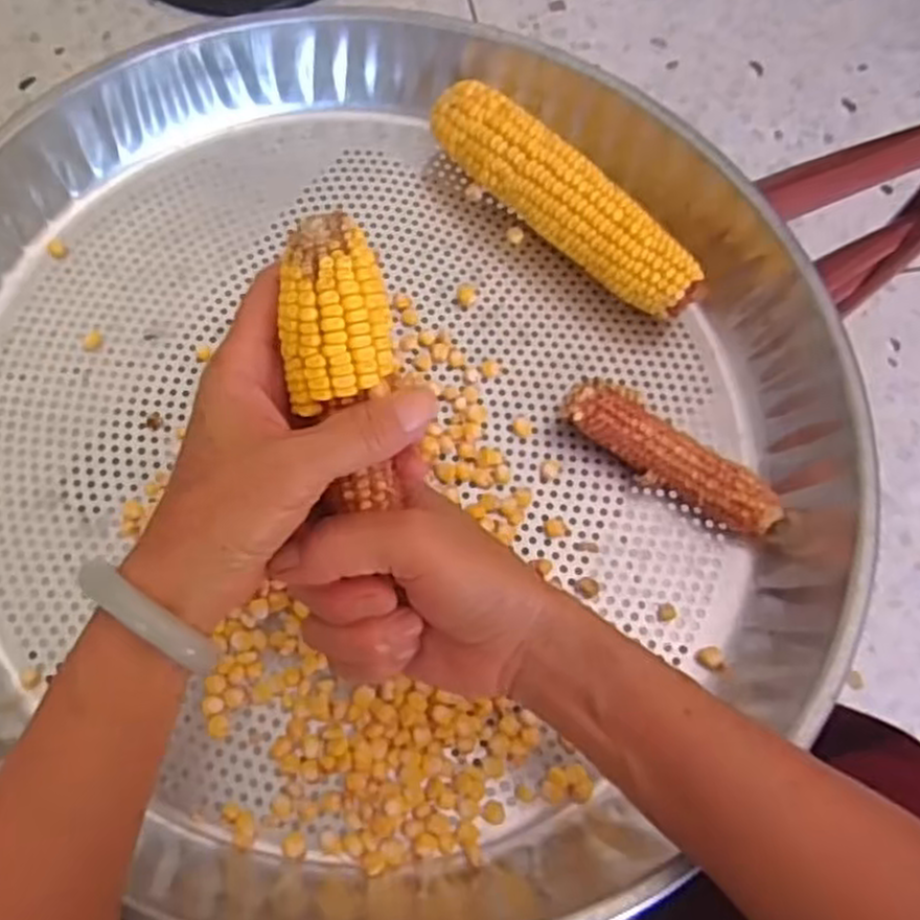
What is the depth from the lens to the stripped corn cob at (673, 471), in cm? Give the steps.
Opposite edges: (571, 391), (778, 527)
True size parallel to the image plane ≈ 13.5 cm
Apparent size = √((778 - 571)² + (527 - 391)²) = 248 px
Focal length ≈ 810 px
Distance = focal length × true size / apparent size = 810 × 13.5 / 248 = 44.1 cm
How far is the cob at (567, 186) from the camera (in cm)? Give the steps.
Opposite edges: (441, 96), (690, 302)
True size parallel to the image plane ≈ 19.5 cm
Apparent size = √((690 - 441)² + (302 - 96)²) = 323 px
Distance = focal length × true size / apparent size = 810 × 19.5 / 323 = 48.9 cm
